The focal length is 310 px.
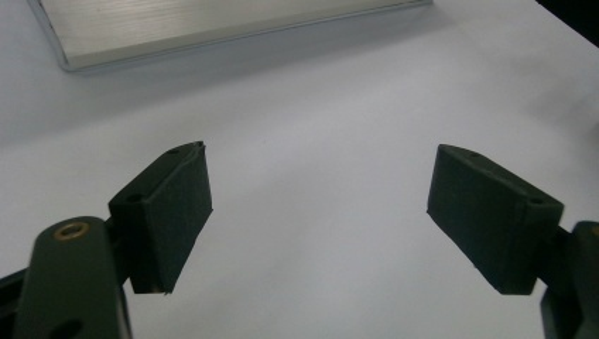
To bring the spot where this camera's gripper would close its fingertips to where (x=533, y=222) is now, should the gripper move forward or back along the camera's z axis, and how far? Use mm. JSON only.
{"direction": "back", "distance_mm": 35}

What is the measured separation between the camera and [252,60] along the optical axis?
0.251 metres

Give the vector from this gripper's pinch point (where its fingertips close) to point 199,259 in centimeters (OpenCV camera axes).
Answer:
(-5.8, 5.3, 5.7)

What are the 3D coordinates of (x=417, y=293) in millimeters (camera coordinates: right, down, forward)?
(72, 75, 186)

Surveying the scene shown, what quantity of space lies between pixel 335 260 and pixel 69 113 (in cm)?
18.6

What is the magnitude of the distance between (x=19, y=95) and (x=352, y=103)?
22.6 centimetres

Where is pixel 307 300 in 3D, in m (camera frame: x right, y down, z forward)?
(0.004, 0.072, 0.168)

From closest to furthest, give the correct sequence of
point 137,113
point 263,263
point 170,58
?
point 263,263, point 137,113, point 170,58

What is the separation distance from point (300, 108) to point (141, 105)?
0.365 feet

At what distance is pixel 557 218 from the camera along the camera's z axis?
7.1 centimetres

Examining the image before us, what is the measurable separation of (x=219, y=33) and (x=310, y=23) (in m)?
0.093

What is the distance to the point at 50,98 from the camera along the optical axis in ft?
0.622

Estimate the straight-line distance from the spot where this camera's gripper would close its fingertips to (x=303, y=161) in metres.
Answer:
0.106

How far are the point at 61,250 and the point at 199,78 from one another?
0.188 m

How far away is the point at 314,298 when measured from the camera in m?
0.169

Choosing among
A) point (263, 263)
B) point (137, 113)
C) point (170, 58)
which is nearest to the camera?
point (263, 263)

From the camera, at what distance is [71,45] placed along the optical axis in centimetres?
19.7

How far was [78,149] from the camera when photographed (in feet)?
0.584

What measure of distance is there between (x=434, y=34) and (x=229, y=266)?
330mm

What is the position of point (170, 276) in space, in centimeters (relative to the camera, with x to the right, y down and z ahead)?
(-3.4, 2.8, 8.0)

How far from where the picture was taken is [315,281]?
0.570 ft

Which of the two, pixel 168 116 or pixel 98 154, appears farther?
pixel 168 116

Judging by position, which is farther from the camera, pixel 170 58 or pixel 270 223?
pixel 170 58

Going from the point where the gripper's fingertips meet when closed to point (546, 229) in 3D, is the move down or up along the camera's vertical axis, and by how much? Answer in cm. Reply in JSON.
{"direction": "down", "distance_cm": 1.9}

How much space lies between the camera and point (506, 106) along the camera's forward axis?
1.012 feet

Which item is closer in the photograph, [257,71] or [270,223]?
[270,223]

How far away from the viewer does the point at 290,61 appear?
26.1 cm
